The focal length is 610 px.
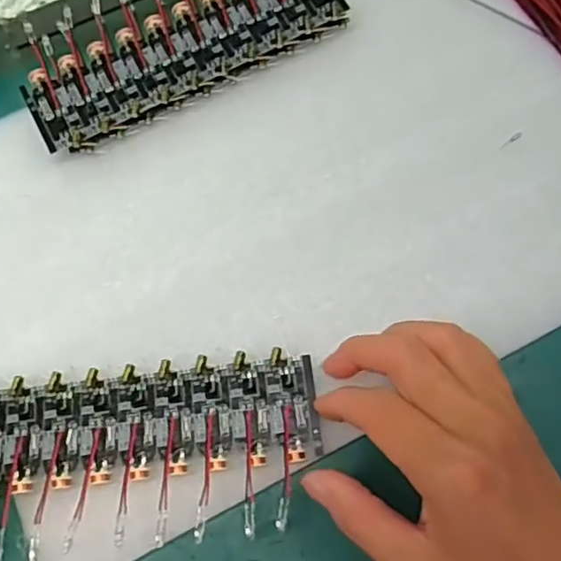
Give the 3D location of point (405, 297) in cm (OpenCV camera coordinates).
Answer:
(5.5, 0.7, 27.1)

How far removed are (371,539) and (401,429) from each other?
39 millimetres

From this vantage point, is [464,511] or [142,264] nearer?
[464,511]

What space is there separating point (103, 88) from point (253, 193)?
92 millimetres

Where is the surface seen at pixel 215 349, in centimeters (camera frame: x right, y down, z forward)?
(-2.8, 3.0, 26.1)

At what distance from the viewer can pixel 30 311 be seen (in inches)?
10.65

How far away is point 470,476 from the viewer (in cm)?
18.9

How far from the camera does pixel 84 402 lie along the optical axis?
0.841 ft

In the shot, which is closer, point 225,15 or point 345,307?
point 345,307

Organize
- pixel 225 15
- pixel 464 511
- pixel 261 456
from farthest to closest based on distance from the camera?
1. pixel 225 15
2. pixel 261 456
3. pixel 464 511

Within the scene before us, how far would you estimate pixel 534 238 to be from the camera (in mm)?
275

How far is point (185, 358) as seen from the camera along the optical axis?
10.29 inches

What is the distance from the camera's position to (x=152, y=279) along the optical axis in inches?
10.88

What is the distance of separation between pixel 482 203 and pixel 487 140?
34 mm

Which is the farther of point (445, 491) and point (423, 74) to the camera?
point (423, 74)

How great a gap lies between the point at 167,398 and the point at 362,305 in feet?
0.30

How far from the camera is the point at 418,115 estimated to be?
0.30 m

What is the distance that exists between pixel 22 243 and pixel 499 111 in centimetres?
23.7

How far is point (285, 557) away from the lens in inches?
9.87

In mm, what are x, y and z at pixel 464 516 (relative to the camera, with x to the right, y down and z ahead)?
(56, 72, 189)

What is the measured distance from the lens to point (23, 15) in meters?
0.31

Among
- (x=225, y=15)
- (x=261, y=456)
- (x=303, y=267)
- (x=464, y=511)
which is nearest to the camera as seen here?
(x=464, y=511)

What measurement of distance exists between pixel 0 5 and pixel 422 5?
0.726 feet
